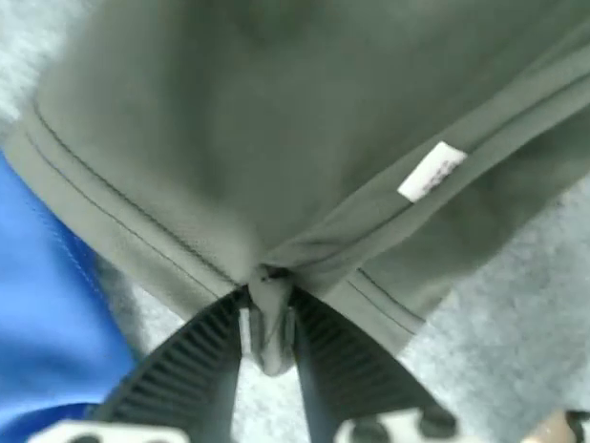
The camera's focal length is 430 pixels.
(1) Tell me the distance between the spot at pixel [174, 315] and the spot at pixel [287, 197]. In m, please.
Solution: Roughly 0.077 m.
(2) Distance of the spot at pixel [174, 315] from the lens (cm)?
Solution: About 17.7 cm from the camera.
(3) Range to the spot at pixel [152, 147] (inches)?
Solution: About 5.0 in.
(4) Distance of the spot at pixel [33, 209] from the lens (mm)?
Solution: I'd estimate 128 mm.
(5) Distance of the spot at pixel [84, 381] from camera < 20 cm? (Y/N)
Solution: Y
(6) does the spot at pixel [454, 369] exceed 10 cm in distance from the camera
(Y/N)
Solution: Y
